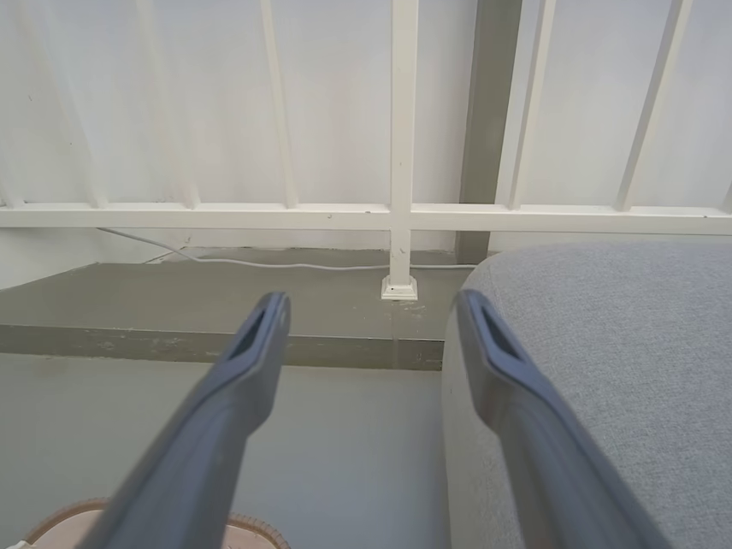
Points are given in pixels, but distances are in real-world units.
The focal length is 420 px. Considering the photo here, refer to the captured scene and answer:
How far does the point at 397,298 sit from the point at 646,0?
0.71m

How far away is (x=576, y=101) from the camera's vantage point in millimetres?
847

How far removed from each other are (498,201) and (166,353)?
2.460 ft

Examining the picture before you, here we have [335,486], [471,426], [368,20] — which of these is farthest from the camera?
[368,20]

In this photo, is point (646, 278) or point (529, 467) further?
point (646, 278)

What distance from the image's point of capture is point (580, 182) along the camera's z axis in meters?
0.93

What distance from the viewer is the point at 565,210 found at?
28.78 inches

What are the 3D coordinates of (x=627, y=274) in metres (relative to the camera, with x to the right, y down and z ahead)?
(0.242, 0.000, 0.390)

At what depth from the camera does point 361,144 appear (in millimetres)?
932

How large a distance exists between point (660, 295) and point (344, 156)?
72.1 centimetres

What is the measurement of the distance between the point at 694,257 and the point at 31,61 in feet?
3.57

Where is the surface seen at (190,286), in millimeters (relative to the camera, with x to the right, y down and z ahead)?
(-377, 26, 889)

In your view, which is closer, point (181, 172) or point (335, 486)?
point (335, 486)

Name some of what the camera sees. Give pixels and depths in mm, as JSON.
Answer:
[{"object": "seat", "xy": [708, 374], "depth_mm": 280}, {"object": "basket", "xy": [246, 546], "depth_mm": 412}]

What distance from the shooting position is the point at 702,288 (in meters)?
0.35

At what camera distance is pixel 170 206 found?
791 millimetres

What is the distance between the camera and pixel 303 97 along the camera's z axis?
0.89 m

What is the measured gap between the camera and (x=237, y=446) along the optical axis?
76 millimetres
